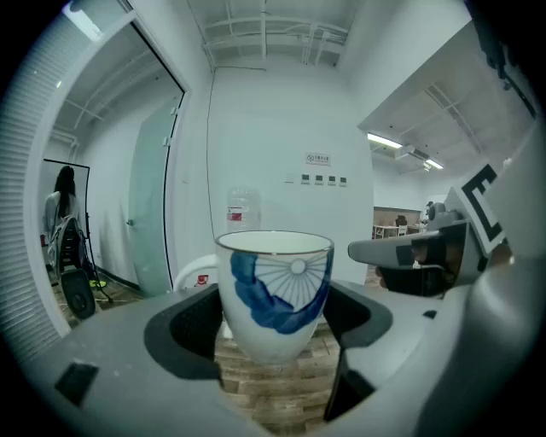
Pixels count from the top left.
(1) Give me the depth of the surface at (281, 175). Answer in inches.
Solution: 45.8 in
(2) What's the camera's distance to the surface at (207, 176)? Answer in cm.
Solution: 110.9 cm
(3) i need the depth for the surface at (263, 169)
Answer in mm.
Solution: 1150 mm
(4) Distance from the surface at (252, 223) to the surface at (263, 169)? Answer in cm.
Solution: 53.2 cm
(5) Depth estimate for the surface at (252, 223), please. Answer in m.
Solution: 0.962 m
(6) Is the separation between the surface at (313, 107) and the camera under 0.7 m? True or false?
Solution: false
